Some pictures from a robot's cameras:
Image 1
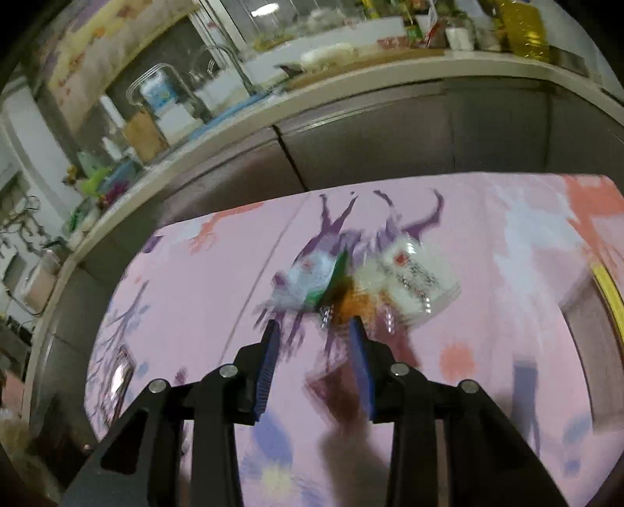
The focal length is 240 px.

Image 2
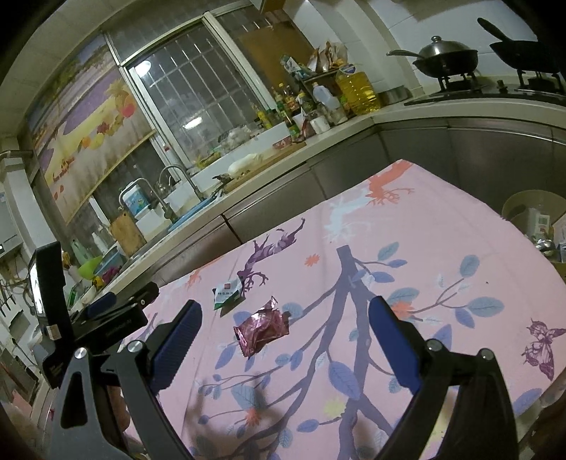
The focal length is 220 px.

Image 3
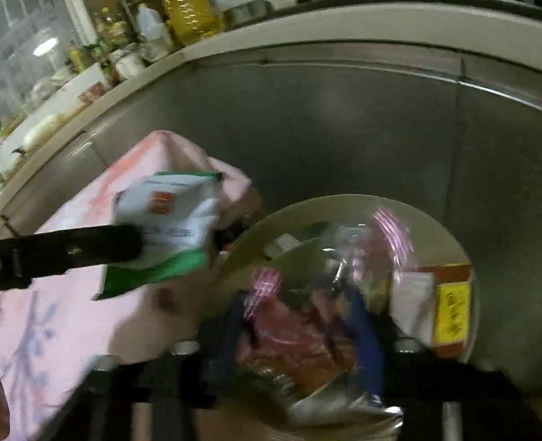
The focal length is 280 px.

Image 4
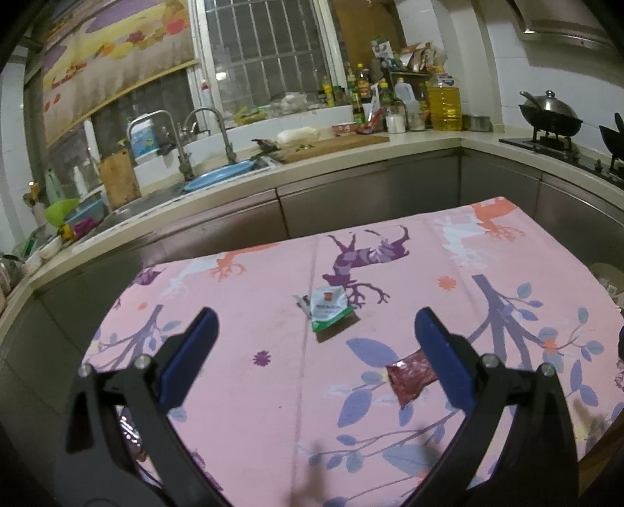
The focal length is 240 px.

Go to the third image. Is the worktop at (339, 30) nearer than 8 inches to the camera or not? no
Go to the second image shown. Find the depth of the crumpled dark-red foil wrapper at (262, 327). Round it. 12 inches
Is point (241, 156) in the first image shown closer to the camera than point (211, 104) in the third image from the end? yes
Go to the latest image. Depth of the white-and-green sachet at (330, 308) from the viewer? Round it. 13 inches
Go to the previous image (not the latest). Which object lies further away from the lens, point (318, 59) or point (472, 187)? point (318, 59)
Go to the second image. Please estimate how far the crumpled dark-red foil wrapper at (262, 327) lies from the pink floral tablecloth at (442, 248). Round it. 11 inches
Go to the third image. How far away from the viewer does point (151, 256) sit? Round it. 5 inches
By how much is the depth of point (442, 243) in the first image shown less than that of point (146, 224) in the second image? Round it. 37 inches
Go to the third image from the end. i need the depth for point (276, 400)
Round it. 9 inches
